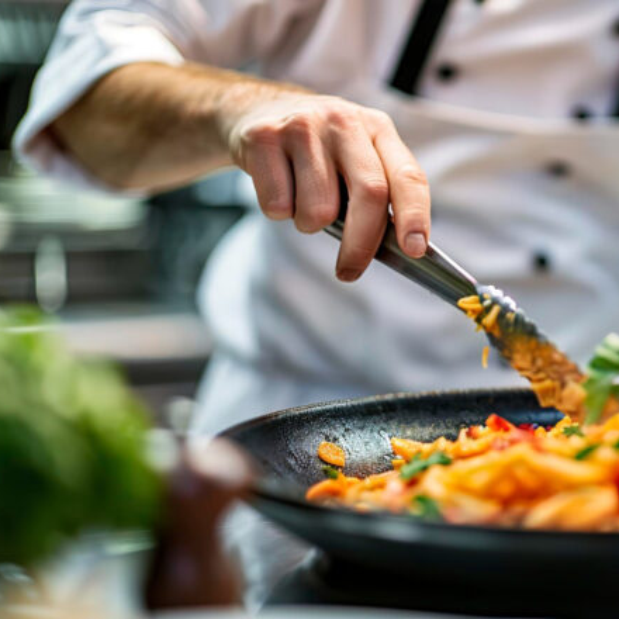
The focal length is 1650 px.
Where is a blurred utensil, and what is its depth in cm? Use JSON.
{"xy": [460, 287], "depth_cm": 73.4}
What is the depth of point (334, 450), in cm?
73.1
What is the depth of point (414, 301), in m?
1.059
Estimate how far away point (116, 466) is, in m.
0.471
